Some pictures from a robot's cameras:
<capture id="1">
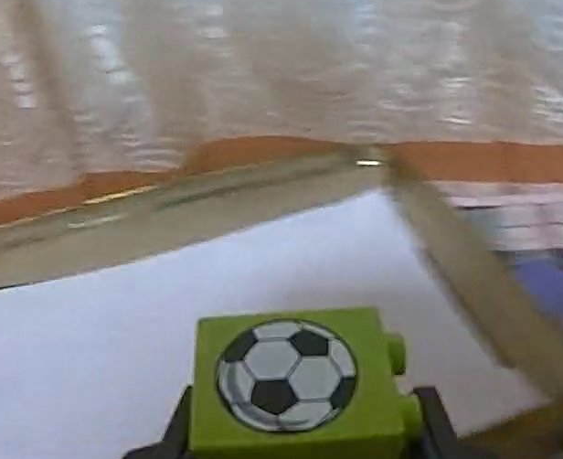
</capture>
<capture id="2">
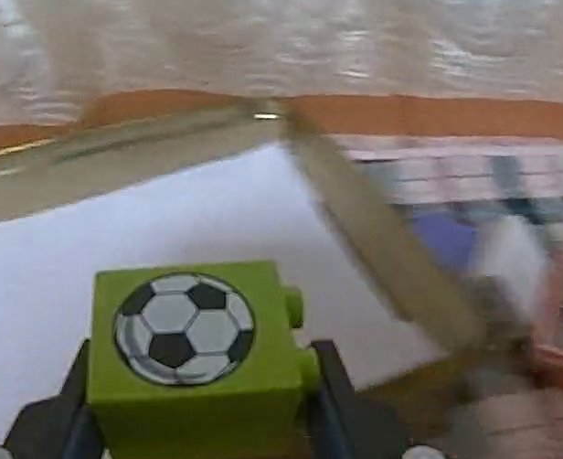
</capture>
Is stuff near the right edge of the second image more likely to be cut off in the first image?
yes
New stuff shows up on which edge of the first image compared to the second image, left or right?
left
